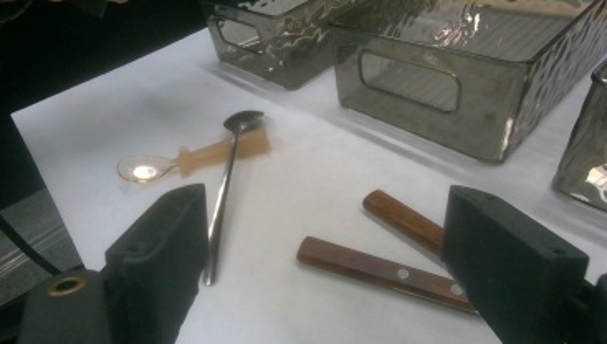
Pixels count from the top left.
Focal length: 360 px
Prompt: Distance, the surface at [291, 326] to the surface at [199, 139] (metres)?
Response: 0.206 metres

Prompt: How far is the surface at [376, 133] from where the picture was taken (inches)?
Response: 11.8 inches

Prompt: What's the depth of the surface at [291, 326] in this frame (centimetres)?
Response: 18.8 centimetres

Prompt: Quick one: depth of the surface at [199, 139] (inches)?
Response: 13.2 inches

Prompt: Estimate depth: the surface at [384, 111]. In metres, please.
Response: 0.297 metres

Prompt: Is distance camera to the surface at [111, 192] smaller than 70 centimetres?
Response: yes

